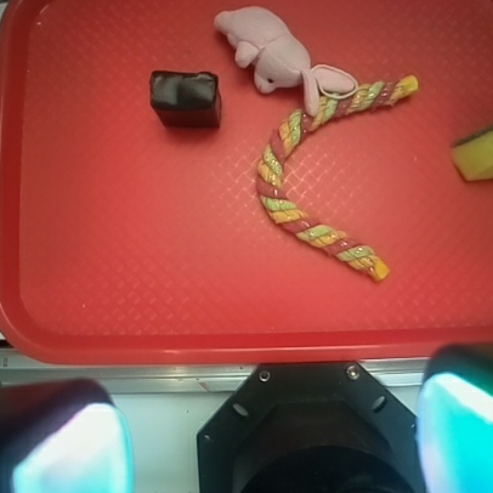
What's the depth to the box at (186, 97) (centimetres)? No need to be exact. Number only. 24
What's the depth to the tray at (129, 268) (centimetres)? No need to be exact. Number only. 28
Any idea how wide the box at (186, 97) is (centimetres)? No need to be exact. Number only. 4
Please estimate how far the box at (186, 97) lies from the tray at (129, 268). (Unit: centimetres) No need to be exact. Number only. 12
